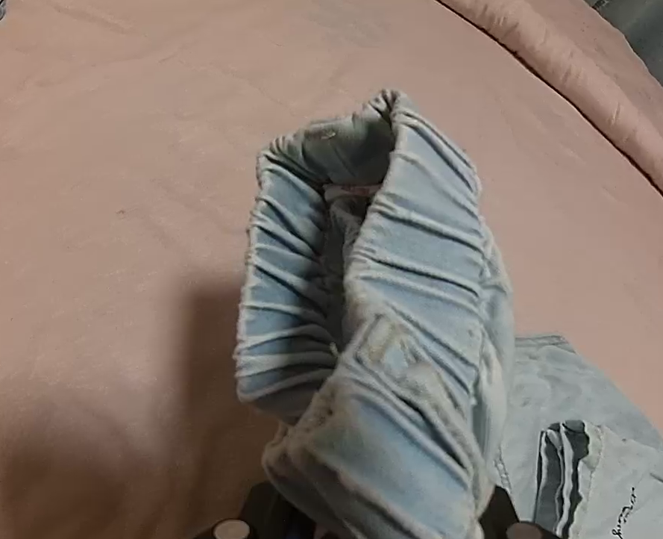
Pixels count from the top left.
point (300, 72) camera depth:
13 inches
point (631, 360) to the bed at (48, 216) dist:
16 inches
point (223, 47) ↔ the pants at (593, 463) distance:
14 inches
